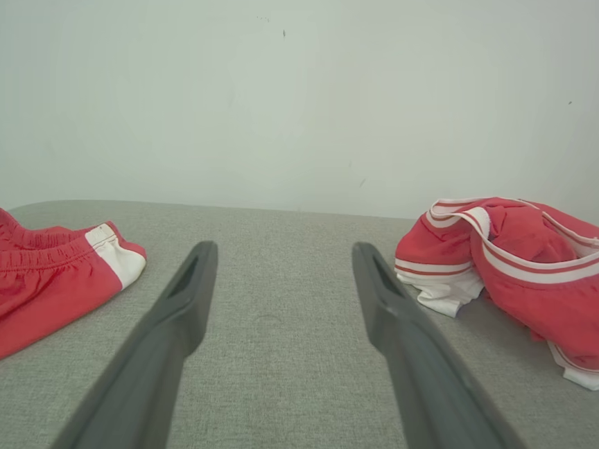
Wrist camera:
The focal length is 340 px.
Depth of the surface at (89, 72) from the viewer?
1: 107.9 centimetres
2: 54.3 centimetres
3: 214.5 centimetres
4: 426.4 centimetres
2: 54.3 centimetres
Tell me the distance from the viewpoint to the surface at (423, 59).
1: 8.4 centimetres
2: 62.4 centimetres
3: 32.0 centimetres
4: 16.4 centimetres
2: 62.4 centimetres
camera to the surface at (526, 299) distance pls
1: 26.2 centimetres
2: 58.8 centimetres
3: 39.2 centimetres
1: 26.2 centimetres
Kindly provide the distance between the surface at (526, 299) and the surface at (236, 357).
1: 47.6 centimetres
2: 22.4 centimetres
2: 22.4 centimetres
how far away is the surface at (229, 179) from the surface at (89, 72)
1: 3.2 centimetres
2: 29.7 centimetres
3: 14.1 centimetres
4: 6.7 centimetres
2: 29.7 centimetres
